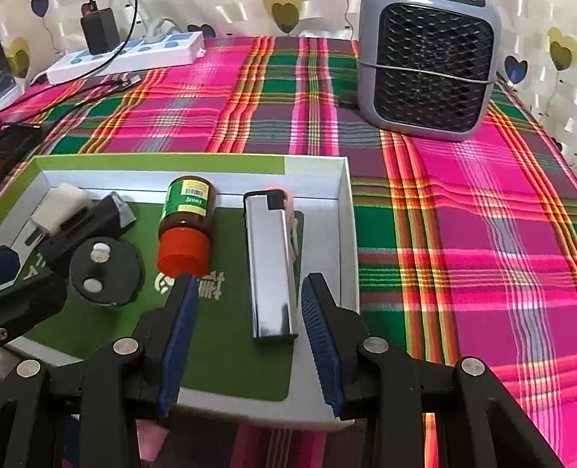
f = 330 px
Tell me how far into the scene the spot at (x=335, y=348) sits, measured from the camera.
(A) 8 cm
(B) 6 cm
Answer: (A)
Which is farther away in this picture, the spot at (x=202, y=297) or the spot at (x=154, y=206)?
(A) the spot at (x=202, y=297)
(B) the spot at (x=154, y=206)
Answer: (B)
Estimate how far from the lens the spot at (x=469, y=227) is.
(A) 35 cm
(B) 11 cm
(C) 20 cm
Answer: (C)
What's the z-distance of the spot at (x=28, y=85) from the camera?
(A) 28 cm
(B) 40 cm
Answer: (B)
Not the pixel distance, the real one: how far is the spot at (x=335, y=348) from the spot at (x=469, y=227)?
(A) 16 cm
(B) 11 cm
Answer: (A)
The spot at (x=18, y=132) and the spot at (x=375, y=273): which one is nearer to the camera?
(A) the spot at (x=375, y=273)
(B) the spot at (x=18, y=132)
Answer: (A)
